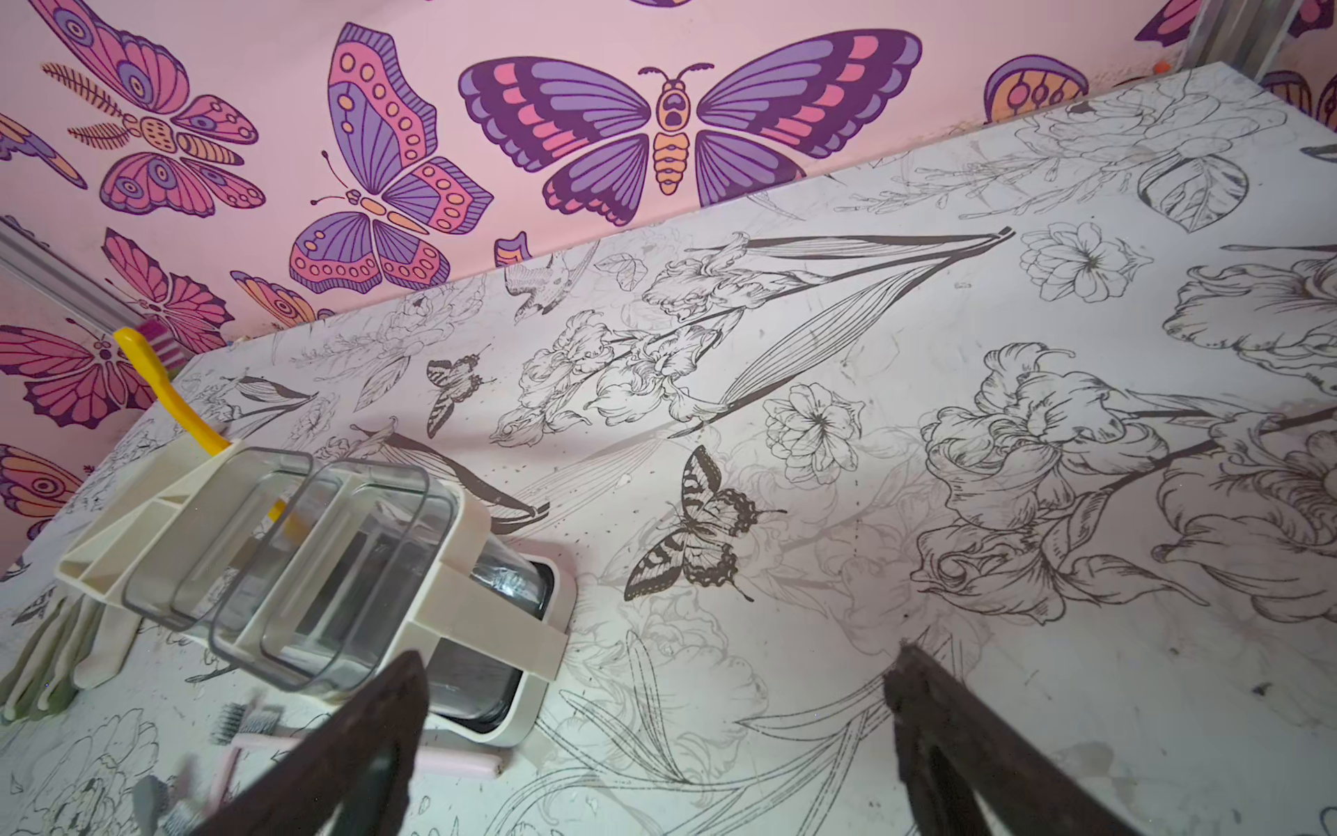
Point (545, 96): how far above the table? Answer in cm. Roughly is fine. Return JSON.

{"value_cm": 11}

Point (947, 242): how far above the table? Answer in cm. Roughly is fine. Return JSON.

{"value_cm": 0}

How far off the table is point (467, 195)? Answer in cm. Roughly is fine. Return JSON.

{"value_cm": 6}

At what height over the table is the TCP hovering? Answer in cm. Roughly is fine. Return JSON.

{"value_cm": 13}

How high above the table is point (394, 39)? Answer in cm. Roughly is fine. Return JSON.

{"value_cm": 19}

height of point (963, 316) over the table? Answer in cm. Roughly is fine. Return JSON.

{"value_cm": 0}

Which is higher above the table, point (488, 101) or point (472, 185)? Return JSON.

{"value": "point (488, 101)"}

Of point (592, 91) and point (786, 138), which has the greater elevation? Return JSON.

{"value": "point (592, 91)"}

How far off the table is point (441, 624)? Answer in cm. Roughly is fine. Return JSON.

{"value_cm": 9}

